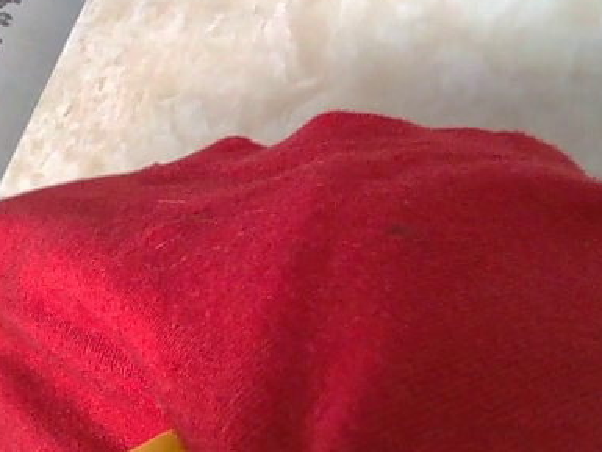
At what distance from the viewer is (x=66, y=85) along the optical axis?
0.552 metres

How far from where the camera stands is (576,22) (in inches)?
10.31

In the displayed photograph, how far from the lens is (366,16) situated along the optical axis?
33.8cm

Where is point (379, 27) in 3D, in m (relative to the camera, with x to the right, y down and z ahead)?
(0.041, -0.105, 0.330)

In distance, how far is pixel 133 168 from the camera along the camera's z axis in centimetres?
43.5

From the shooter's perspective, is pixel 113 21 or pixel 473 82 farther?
pixel 113 21

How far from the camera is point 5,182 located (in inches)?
22.52

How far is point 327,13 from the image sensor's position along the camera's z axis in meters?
0.358

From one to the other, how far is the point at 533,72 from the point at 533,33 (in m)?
0.019

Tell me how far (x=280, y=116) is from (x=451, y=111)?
0.107 metres

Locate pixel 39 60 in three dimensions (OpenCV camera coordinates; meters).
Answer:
(-0.281, -0.179, 0.637)

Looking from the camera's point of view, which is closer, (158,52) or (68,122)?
(158,52)

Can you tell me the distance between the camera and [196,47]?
1.421 ft

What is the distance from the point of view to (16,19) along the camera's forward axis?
0.609 m

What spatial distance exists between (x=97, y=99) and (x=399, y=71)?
0.294 metres

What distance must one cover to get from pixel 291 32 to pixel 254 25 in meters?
0.038

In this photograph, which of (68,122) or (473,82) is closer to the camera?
(473,82)

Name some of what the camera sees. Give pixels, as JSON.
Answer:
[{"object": "t-shirt", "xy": [415, 340]}]
